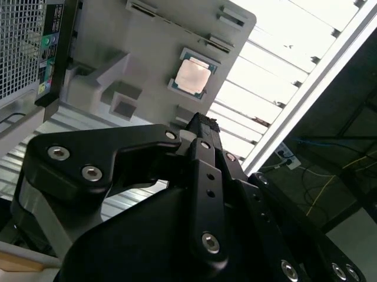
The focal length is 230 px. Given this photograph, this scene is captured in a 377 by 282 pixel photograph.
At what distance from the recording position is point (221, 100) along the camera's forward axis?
0.370 metres

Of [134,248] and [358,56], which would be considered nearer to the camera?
[134,248]

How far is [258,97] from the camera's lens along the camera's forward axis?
1.203ft

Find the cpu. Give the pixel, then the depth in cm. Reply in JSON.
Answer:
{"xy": [192, 74], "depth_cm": 32.9}

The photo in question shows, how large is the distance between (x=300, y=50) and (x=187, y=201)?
32.8cm

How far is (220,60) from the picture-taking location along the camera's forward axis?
0.331m

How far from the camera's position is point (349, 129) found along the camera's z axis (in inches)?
48.44

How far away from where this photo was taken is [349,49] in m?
0.319

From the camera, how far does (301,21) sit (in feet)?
1.012

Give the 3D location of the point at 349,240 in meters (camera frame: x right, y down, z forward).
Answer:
(1.084, 0.673, 1.537)

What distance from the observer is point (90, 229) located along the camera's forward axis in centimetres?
6.1

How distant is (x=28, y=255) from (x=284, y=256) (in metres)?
1.302

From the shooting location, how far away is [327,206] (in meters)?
1.584

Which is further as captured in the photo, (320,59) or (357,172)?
(357,172)

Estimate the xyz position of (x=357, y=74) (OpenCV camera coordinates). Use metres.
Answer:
(0.816, -0.310, 1.106)

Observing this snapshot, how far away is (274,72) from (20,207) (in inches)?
13.69

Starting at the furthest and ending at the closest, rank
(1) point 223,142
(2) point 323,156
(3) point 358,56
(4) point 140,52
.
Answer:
(2) point 323,156, (3) point 358,56, (1) point 223,142, (4) point 140,52

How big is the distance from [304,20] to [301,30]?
13 mm
